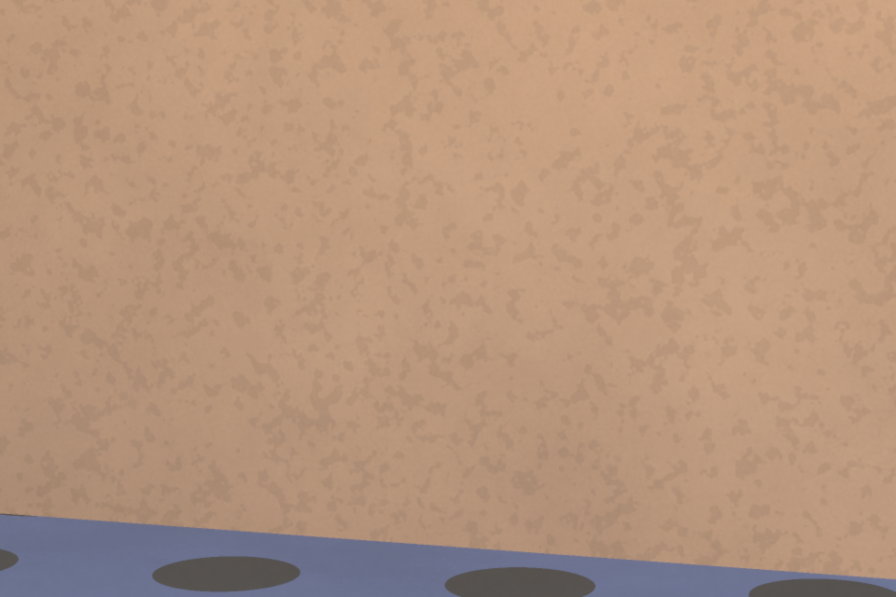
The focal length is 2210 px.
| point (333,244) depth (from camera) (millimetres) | 443 |
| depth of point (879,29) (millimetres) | 406 |
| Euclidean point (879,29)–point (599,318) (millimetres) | 76 |
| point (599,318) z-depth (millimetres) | 428 |
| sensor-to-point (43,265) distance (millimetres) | 464 |
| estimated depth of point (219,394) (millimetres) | 455 |
